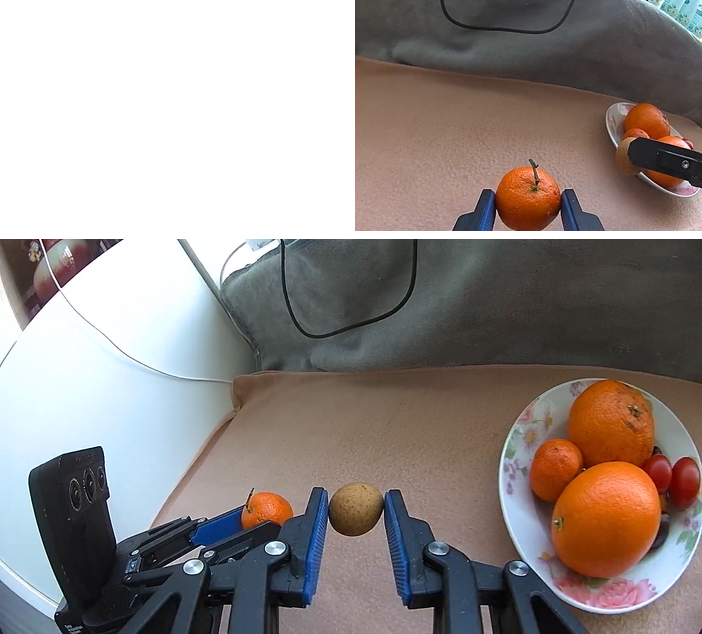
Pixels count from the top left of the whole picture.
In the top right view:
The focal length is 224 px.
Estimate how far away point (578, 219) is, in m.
0.09
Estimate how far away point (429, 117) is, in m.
0.23
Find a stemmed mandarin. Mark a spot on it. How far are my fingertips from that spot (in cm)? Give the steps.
Where the fingertips would meet: pixel (528, 196), depth: about 13.1 cm
Stemmed mandarin: pixel (528, 200), depth: about 10.7 cm
Forward = object depth - fingertip depth = 10.7 - 13.1 = -2.4 cm
Right of the fingertips: about 0.0 cm
Down from the fingertips: about -0.4 cm
Total distance = sqrt(forward^2 + right^2 + down^2) = sqrt((-2.4)^2 + 0.0^2 + (-0.4)^2) = 2.4 cm
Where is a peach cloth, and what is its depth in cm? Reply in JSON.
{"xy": [387, 151], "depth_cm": 18.1}
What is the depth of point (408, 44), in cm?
25.4
